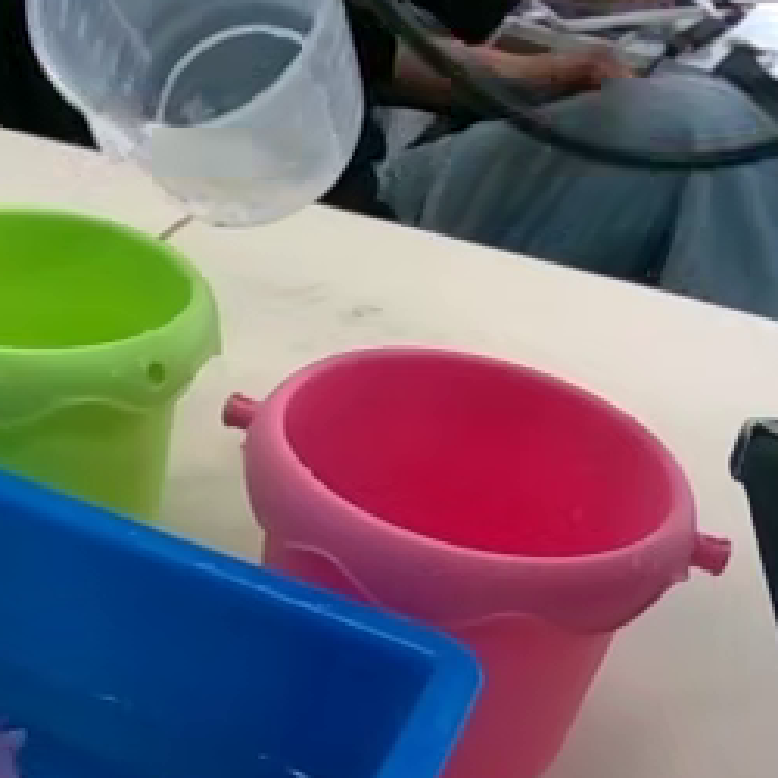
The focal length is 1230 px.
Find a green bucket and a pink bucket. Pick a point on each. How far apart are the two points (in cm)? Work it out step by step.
Green bucket: pixel (26, 290), depth: about 41.7 cm
Pink bucket: pixel (462, 493), depth: about 36.4 cm
Difference across the image: about 15.6 cm
Depth difference = 41.7 - 36.4 = 5.3 cm
Distance = sqrt(difference across the image^2 + depth difference^2) = sqrt(15.6^2 + 5.3^2) = 16.5 cm
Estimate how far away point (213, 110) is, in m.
0.386
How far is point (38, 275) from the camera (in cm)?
41.7
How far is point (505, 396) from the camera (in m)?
0.352
